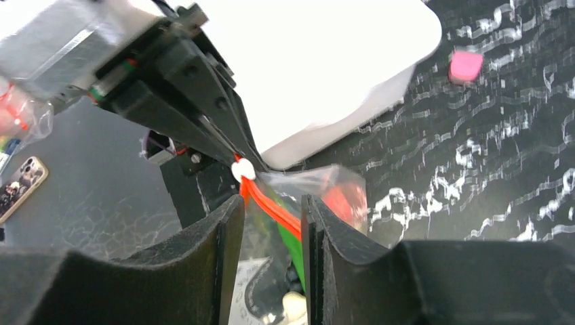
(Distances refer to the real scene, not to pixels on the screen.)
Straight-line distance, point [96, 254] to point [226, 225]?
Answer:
Straight line: 556 mm.
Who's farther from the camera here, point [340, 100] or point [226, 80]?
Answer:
The more distant is point [340, 100].
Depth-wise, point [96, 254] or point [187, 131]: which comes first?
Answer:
Point [187, 131] is nearer.
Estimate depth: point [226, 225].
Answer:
It's 107 mm away.
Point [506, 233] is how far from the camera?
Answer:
The camera is 386 mm from point [506, 233].
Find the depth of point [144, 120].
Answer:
Around 163 mm.
